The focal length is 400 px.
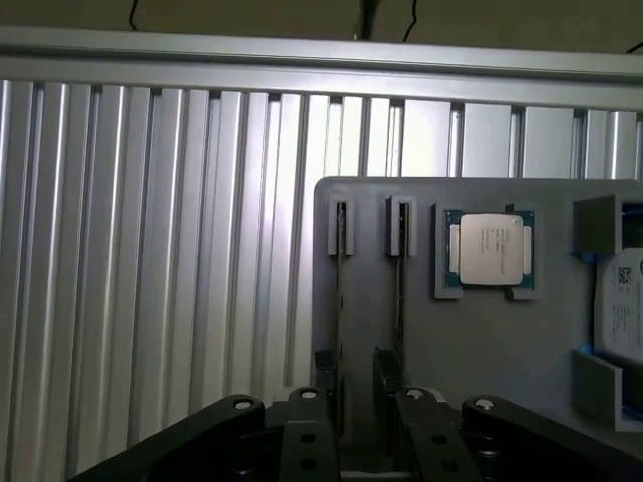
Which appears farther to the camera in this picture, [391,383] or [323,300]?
[323,300]

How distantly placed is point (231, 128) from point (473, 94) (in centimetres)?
16.0

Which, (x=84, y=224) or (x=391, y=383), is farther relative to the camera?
(x=84, y=224)

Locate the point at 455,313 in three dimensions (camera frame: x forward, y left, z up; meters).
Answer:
(0.246, -0.084, -0.043)

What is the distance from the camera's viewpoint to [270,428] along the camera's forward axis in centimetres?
9.7

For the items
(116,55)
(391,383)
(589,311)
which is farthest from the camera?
(116,55)

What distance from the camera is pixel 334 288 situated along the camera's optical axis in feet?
0.818

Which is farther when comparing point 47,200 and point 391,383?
point 47,200

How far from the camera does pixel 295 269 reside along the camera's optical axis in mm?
258

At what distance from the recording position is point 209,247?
0.261 m

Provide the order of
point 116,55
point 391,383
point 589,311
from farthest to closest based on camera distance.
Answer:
point 116,55
point 589,311
point 391,383

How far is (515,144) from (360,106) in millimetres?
105

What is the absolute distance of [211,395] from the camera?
0.257 m

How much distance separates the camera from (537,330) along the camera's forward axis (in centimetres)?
24.4

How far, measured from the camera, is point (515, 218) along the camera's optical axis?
23.2 centimetres

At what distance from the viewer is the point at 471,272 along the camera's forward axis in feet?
0.763

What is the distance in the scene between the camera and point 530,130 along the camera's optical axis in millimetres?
254

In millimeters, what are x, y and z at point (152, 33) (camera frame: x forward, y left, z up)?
(261, 112, 142)

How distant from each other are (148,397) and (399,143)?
23.5 cm

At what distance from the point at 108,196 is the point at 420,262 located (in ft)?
0.686

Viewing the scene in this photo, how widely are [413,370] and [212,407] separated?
6.91 inches

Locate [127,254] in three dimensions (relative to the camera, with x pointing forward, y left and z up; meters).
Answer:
(0.261, 0.128, -0.006)
